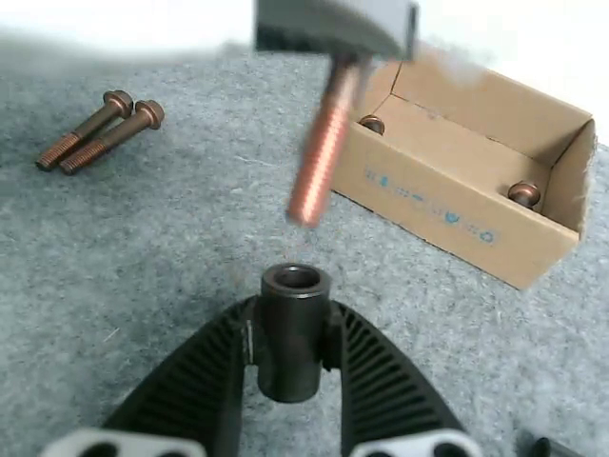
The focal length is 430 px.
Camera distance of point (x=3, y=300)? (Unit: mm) 190 mm
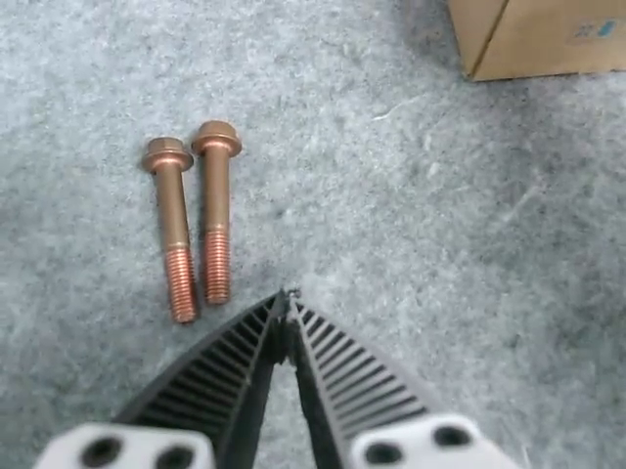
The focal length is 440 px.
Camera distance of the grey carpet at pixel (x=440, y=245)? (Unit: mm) 172 mm
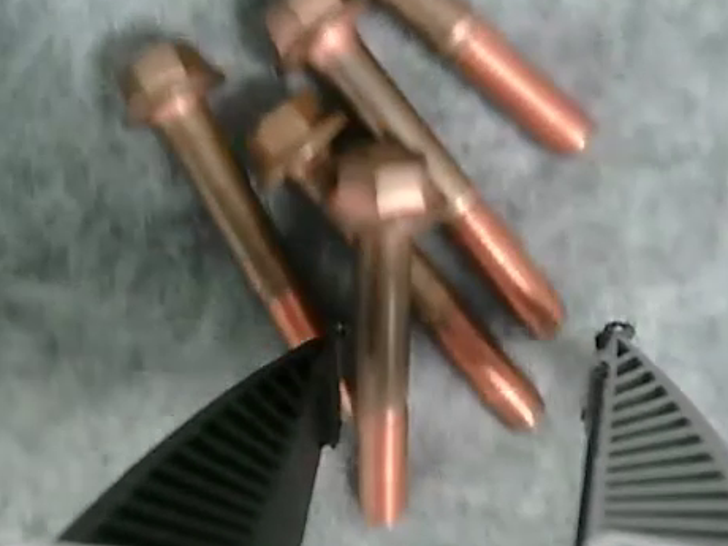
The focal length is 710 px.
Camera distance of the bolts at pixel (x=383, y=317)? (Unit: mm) 127 mm
